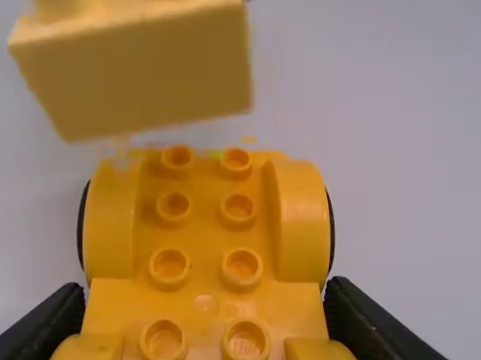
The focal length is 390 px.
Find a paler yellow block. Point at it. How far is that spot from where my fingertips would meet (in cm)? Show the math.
Where the fingertips would meet: pixel (204, 302), depth ≈ 9.5 cm
Paler yellow block: pixel (130, 44), depth ≈ 5.2 cm
Forward = object depth − fingertip depth = 5.2 − 9.5 = -4.3 cm
Right of the fingertips ≈ -1.0 cm
Down from the fingertips ≈ -5.0 cm
Straight-line distance = √(forward² + right² + down²) = √((-4.3)² + (-1.0)² + (-5.0)²) = 6.7 cm
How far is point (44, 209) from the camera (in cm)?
12.5
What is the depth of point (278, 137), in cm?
14.9
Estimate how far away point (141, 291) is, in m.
0.079
